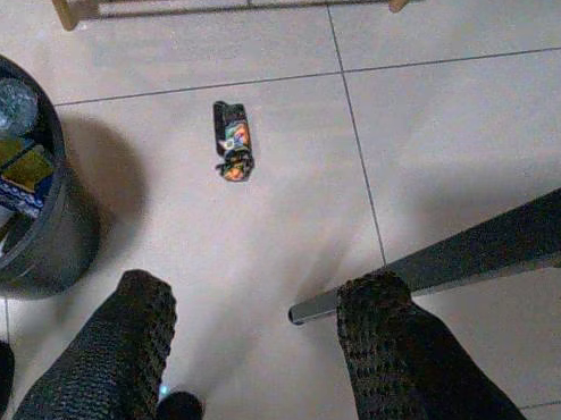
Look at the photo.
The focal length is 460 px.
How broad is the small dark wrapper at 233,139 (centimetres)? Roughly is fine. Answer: 5 centimetres.
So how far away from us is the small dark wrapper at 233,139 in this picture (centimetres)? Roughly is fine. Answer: 67 centimetres.
